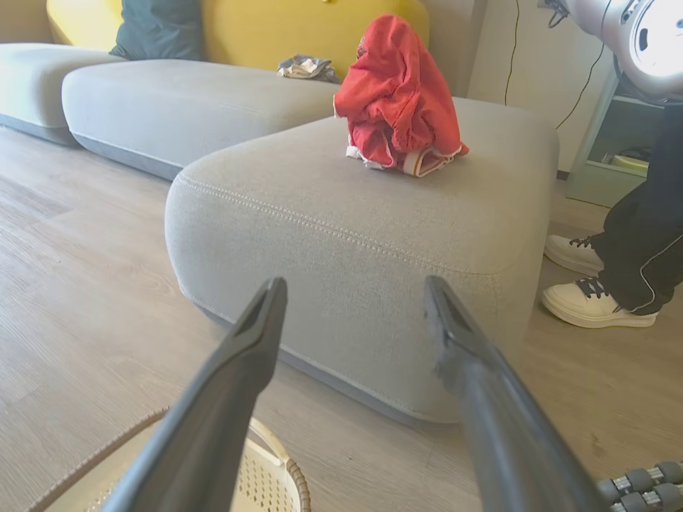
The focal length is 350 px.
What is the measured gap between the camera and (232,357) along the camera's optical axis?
0.258 ft

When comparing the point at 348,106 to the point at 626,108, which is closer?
the point at 348,106

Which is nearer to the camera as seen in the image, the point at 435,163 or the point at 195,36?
the point at 435,163

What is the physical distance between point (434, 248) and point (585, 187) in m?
1.368

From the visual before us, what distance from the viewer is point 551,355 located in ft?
2.356

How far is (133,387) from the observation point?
0.619 meters

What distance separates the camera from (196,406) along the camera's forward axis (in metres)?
0.068

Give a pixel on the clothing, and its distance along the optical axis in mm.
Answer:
(398, 99), 453 mm

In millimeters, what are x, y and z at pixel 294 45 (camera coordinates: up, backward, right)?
(803, -1309, -181)

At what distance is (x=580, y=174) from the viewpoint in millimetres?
1366

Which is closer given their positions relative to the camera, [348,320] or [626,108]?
[348,320]

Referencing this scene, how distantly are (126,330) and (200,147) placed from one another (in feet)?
1.911

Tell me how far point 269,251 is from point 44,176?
133.1 centimetres

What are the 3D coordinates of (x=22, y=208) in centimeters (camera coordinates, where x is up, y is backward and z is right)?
(14.9, -110.5, -99.0)

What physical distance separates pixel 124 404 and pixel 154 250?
1.544ft

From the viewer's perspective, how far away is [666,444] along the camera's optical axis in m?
0.555

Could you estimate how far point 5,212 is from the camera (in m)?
1.078

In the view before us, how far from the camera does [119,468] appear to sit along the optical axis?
38.7 cm
